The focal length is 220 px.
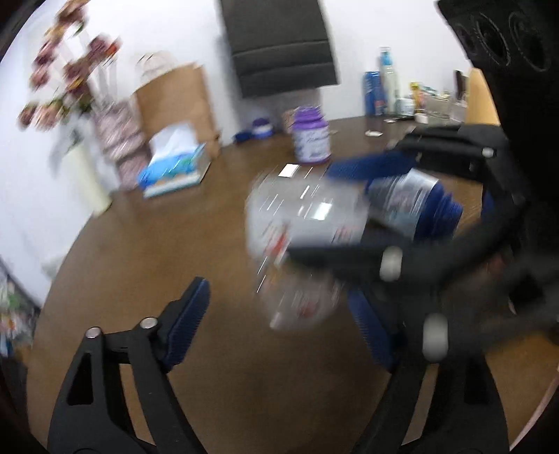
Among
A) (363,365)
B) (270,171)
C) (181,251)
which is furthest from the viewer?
(270,171)

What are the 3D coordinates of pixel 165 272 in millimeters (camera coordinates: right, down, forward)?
(-127, 58, 218)

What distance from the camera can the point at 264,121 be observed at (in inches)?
22.20

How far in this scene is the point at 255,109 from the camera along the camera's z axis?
56.8 centimetres

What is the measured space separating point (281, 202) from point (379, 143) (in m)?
0.394

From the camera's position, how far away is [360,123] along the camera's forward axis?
1.830 ft

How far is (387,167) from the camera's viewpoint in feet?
0.375

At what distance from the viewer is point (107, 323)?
16.5 centimetres

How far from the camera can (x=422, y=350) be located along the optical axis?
0.039 metres

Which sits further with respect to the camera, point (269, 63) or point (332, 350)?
point (269, 63)

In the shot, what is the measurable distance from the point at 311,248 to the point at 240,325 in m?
0.110

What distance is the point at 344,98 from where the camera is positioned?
60.8 centimetres

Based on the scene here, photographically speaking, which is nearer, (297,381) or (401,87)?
(297,381)

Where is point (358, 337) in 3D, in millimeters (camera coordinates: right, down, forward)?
(59, 84, 132)

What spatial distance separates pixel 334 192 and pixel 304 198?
0.018 metres

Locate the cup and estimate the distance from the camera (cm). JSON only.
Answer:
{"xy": [300, 224], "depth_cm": 10.9}

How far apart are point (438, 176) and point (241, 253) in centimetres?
32.2

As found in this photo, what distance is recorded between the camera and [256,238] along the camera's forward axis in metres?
0.117
